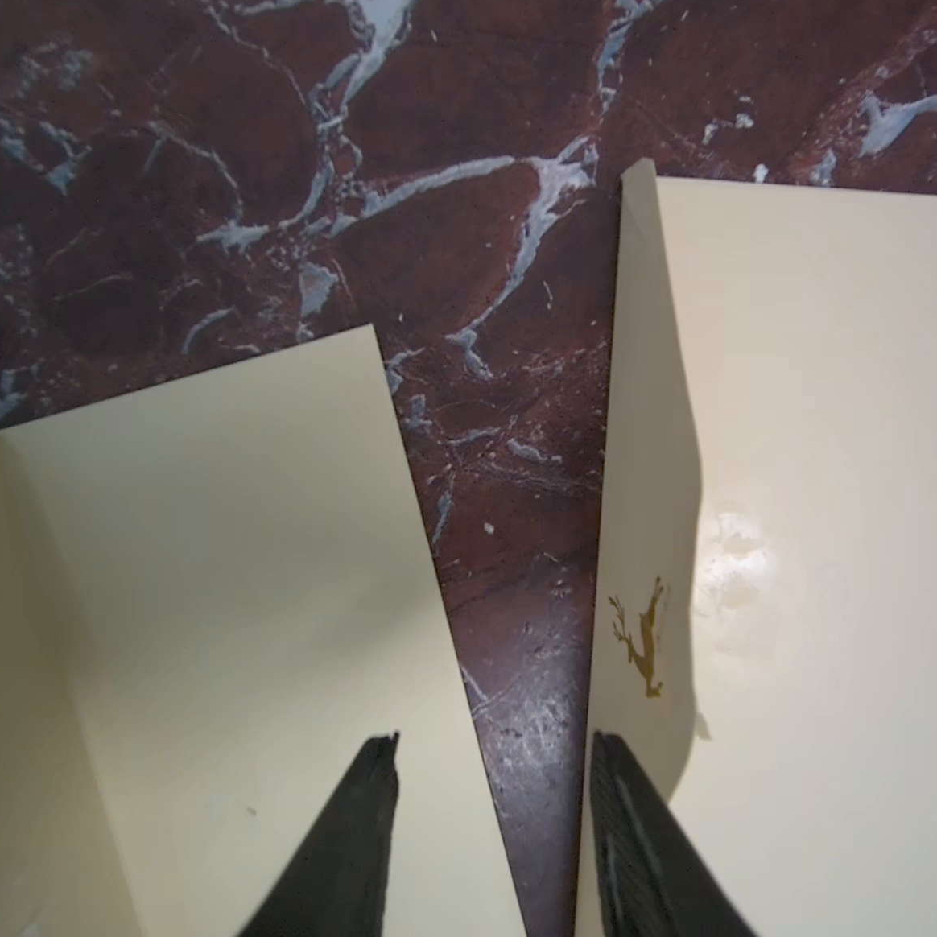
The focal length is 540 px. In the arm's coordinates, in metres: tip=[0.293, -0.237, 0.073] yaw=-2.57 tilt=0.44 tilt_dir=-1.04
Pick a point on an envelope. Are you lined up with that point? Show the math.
Envelope: pixel (183, 609)
Going straight down, the gripper lands at: (486, 634)
Error right in the picture ≈ -0.086 m
Error up in the picture ≈ 0.007 m
Picture right, in the arm's axes = (cos(yaw), sin(yaw)) = (cos(-2.57), sin(-2.57)) = (-0.841, -0.541)
Picture up, in the arm's axes = (-sin(yaw), cos(yaw)) = (0.541, -0.841)
Move = error right × picture right + error up × picture up = -0.086 × (-0.841, -0.541) + 0.007 × (0.541, -0.841) = (0.076, 0.041) m
Target = tip + move = (0.293, -0.237) + (0.076, 0.041) = (0.369, -0.196) m
Length of the move = √(0.076² + 0.041²) = 0.086 m
Lined up (within 0.02 m)? 0.086 ≥ 0.02, so no
